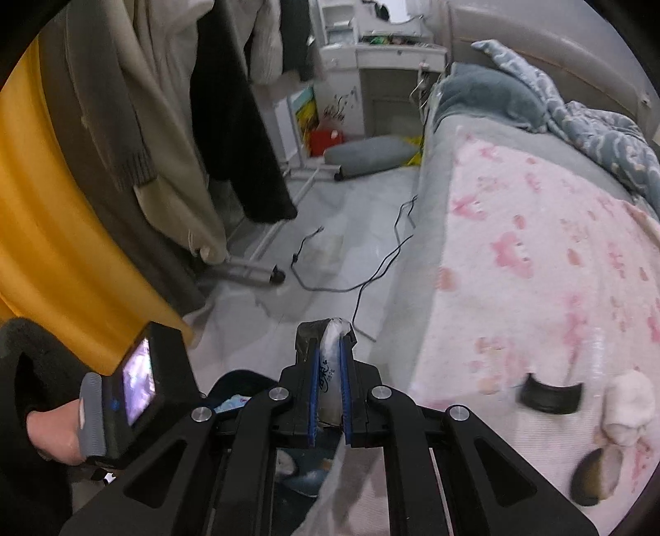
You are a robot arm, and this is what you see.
Weighing the spot at pixel 124,373 against the spot at pixel 237,259 for camera distance, the nearer is the spot at pixel 124,373.
The distance between the lens and the spot at pixel 243,291 is eighty-one centimetres.
The estimated distance from the spot at pixel 529,295 to the spot at pixel 432,311 is ten centimetres.
The estimated depth of the spot at pixel 423,335 from the camera is nineteen centimetres.
Seen from the camera, of the spot at pixel 529,295 and the spot at pixel 466,253 the further one is the spot at pixel 466,253.
Looking through the camera, the spot at pixel 432,311 is about twenty centimetres away.
The spot at pixel 466,253 lies at a distance from the spot at pixel 237,259 of about seventy-three centimetres.
